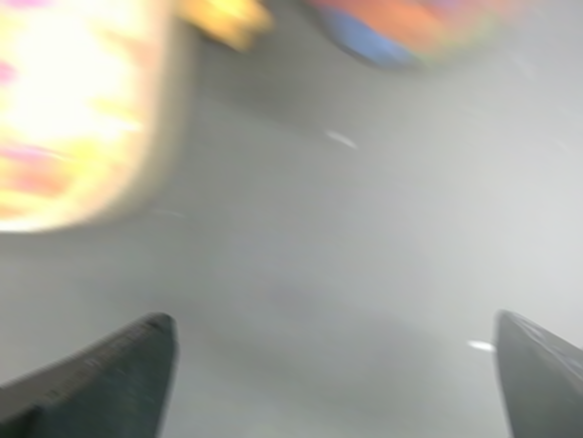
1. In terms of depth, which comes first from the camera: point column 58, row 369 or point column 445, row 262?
Point column 58, row 369
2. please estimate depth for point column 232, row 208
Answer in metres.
0.194 m
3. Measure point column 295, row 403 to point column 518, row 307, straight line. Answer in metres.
0.086 m
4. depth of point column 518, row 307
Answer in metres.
0.187 m
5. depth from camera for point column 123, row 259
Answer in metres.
0.197 m
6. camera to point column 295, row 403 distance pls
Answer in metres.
0.193 m
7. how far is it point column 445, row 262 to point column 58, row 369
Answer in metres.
0.130 m
